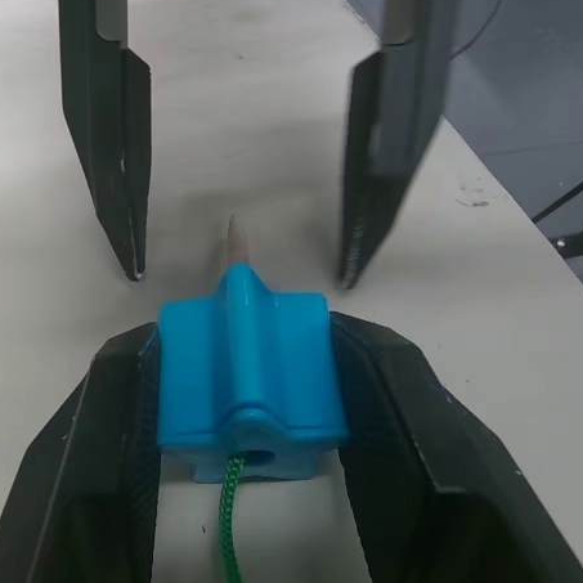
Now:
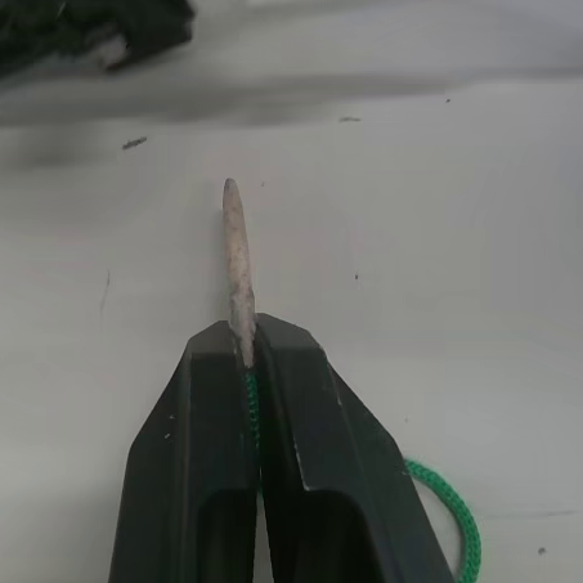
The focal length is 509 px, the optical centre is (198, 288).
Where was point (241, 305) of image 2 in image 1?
moved
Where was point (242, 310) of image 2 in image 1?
moved
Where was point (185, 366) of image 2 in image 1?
on the gripper
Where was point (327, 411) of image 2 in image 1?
on the gripper
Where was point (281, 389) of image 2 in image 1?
on the gripper
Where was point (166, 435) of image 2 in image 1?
on the gripper
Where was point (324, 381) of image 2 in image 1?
on the gripper
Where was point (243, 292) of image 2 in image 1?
moved
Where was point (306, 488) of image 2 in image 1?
on the gripper
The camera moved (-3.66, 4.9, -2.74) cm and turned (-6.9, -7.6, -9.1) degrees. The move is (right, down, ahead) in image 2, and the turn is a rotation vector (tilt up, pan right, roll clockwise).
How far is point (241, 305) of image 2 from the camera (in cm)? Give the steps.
In image 1: it moved, so can't triangulate
Estimated depth ≈ 9.5 cm
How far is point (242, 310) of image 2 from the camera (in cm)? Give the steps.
In image 1: it moved, so can't triangulate
Estimated depth ≈ 9.4 cm
